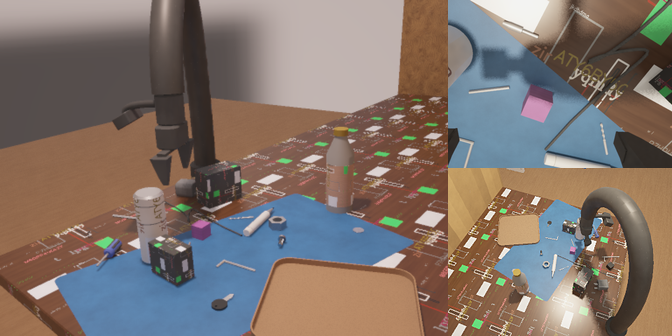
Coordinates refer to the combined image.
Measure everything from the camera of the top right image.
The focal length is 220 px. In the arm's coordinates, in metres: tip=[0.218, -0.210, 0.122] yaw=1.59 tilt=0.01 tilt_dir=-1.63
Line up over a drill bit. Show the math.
Drill bit: pixel (604, 139)
Going straight down, the gripper lands at: (540, 63)
Gap right in the image: about 0.088 m
Gap up in the image: about -0.103 m
Image right, in the arm's axes = (cos(yaw), sin(yaw)) = (cos(1.59), sin(1.59)) = (-0.019, 1.000)
Image up, in the arm's axes = (-sin(yaw), cos(yaw)) = (-1.000, -0.019)
Move = gap right * image right + gap up * image up = 0.088 * (-0.019, 1.000) + (-0.103) * (-1.000, -0.019) = (0.101, 0.090) m
Target = tip + move = (0.218, -0.210) + (0.101, 0.090) = (0.319, -0.120) m
Length of the move = sqrt(0.101^2 + 0.090^2) = 0.135 m
Already lined up (within 0.02 m)? 0.135 >= 0.02, so no
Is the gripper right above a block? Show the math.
Block: pixel (537, 103)
Going straight down, the gripper lands at: (540, 63)
Gap right in the image: about -0.003 m
Gap up in the image: about -0.036 m
Image right, in the arm's axes = (cos(yaw), sin(yaw)) = (cos(1.59), sin(1.59)) = (-0.019, 1.000)
Image up, in the arm's axes = (-sin(yaw), cos(yaw)) = (-1.000, -0.019)
Move = gap right * image right + gap up * image up = -0.003 * (-0.019, 1.000) + (-0.036) * (-1.000, -0.019) = (0.036, -0.002) m
Target = tip + move = (0.218, -0.210) + (0.036, -0.002) = (0.254, -0.212) m
Length of the move = sqrt(0.036^2 + (-0.002)^2) = 0.036 m
Lined up (within 0.02 m)? 0.036 >= 0.02, so no
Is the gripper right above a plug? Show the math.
Plug: pixel (518, 29)
Going straight down, the gripper lands at: (540, 63)
Gap right in the image: about -0.023 m
Gap up in the image: about 0.038 m
Image right, in the arm's axes = (cos(yaw), sin(yaw)) = (cos(1.59), sin(1.59)) = (-0.019, 1.000)
Image up, in the arm's axes = (-sin(yaw), cos(yaw)) = (-1.000, -0.019)
Move = gap right * image right + gap up * image up = -0.023 * (-0.019, 1.000) + 0.038 * (-1.000, -0.019) = (-0.038, -0.024) m
Target = tip + move = (0.218, -0.210) + (-0.038, -0.024) = (0.180, -0.234) m
Length of the move = sqrt((-0.038)^2 + (-0.024)^2) = 0.045 m
Lined up (within 0.02 m)? 0.045 >= 0.02, so no
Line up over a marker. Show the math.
Marker: pixel (581, 166)
Going straight down, the gripper lands at: (540, 63)
Gap right in the image: about 0.060 m
Gap up in the image: about -0.141 m
Image right, in the arm's axes = (cos(yaw), sin(yaw)) = (cos(1.59), sin(1.59)) = (-0.019, 1.000)
Image up, in the arm's axes = (-sin(yaw), cos(yaw)) = (-1.000, -0.019)
Move = gap right * image right + gap up * image up = 0.060 * (-0.019, 1.000) + (-0.141) * (-1.000, -0.019) = (0.140, 0.063) m
Target = tip + move = (0.218, -0.210) + (0.140, 0.063) = (0.358, -0.147) m
Length of the move = sqrt(0.140^2 + 0.063^2) = 0.154 m
Already lined up (within 0.02 m)? 0.154 >= 0.02, so no
